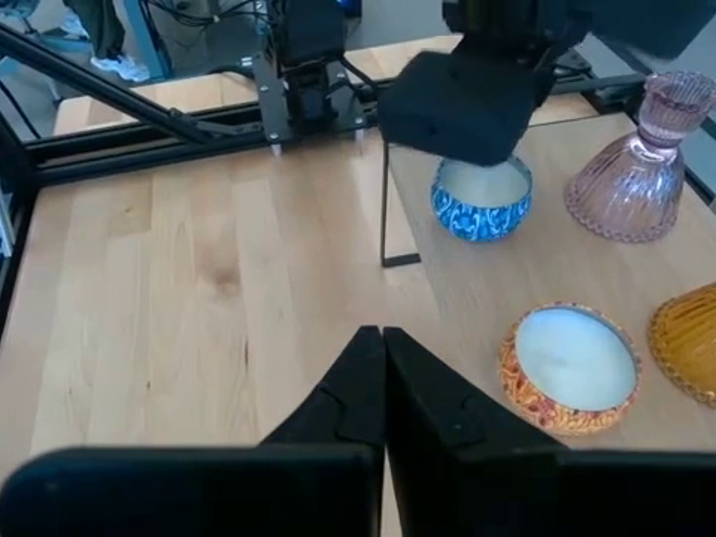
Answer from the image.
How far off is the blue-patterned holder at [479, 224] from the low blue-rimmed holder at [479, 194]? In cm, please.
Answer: 1.9 cm
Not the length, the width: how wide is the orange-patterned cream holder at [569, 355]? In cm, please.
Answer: 6.3 cm
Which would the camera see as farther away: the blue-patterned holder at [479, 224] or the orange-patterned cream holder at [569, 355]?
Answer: the blue-patterned holder
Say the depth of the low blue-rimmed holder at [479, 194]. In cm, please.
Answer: 28.8 cm
